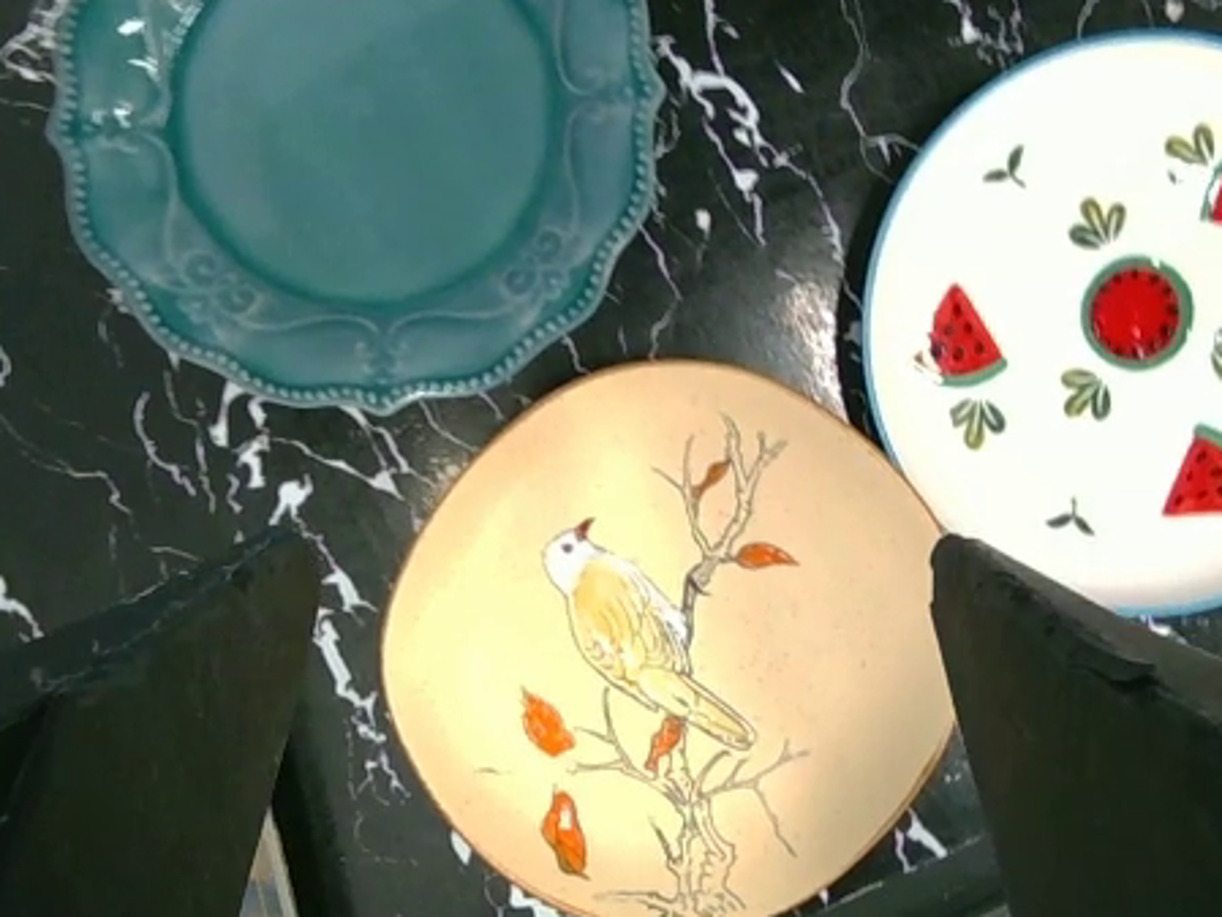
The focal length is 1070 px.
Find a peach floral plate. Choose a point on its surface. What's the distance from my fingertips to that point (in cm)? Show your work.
Where the fingertips would meet: at (627, 545), depth ~ 14.9 cm
Peach floral plate: at (670, 697), depth ~ 38.8 cm
Ahead = object depth - fingertip depth = 38.8 - 14.9 = 23.9 cm
Right of the fingertips ~ 1.3 cm
Down from the fingertips ~ 8.7 cm
Distance = sqrt(ahead**2 + right**2 + down**2) = sqrt(23.9**2 + 1.3**2 + 8.7**2) = 25.5 cm
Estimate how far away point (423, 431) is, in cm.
38.8
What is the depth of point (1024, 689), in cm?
11.3
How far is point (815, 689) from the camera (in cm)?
38.8
